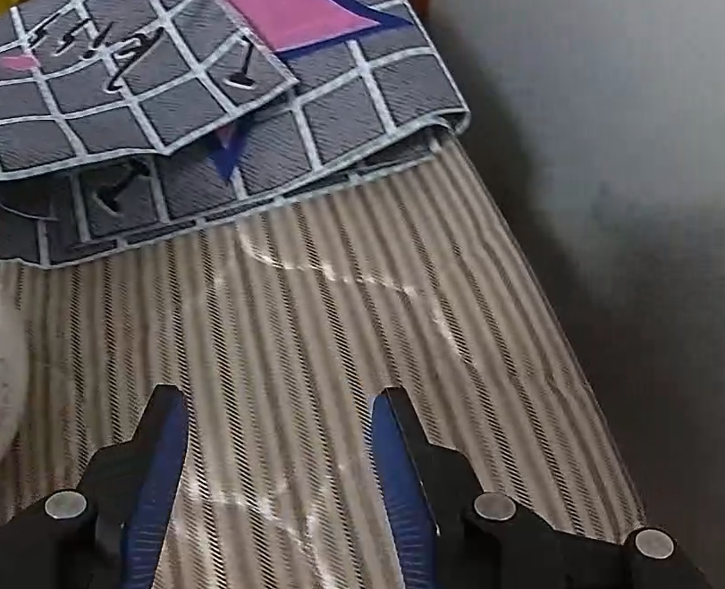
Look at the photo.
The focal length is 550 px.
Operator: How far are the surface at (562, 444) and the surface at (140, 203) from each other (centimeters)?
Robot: 22cm
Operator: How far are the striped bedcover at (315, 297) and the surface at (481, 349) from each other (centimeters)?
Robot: 7cm
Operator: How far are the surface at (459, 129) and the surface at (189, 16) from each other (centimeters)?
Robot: 16cm
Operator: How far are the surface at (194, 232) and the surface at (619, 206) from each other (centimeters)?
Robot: 27cm
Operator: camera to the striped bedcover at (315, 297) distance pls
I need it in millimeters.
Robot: 234mm
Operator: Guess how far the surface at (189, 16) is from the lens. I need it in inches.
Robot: 10in
